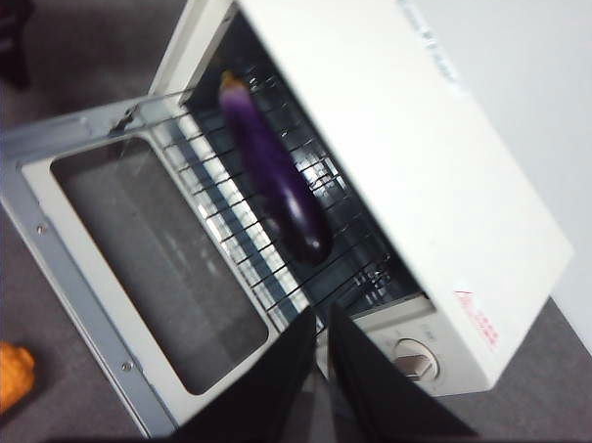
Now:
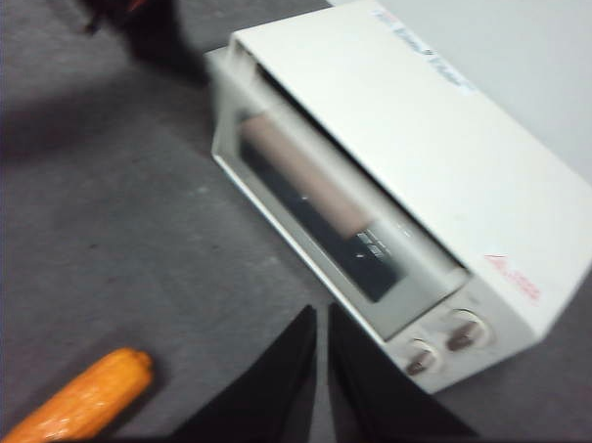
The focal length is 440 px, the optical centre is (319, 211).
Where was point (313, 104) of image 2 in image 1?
[293, 76]
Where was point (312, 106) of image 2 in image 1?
[292, 79]
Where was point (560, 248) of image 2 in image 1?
[521, 286]
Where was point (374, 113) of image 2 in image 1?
[360, 102]
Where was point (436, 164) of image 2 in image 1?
[418, 176]
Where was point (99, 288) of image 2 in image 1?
out of view
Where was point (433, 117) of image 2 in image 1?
[420, 117]
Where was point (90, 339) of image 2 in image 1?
out of view
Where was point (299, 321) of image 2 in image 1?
on the gripper
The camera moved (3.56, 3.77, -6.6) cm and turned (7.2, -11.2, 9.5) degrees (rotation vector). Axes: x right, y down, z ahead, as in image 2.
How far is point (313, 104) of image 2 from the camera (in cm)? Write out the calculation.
Match in image 1: (293, 76)
Lens distortion: small
Without the rotation = (293, 76) rotated by (-7.2, 11.2, -9.5) degrees = (362, 133)
Disparity in x = 362 - 313 = 49 px
Pixels from centre = 362 - 319 = 43 px
Depth = (focal length * move right - pixels from centre * move ahead) / disparity = (440 * 3.56 - 43 * (-6.6)) / 49 = (1566.4 - (-283.8)) / 49 = 1850.2 / 49 = 37.8 cm
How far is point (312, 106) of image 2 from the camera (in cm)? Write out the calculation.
Match in image 1: (292, 79)
Lens distortion: small
Without the rotation = (292, 79) rotated by (-7.2, 11.2, -9.5) degrees = (361, 136)
Disparity in x = 361 - 312 = 49 px
Pixels from centre = 361 - 319 = 42 px
Depth = (focal length * move right - pixels from centre * move ahead) / disparity = (440 * 3.56 - 42 * (-6.6)) / 49 = (1566.4 - (-277.2)) / 49 = 1843.6 / 49 = 37.6 cm
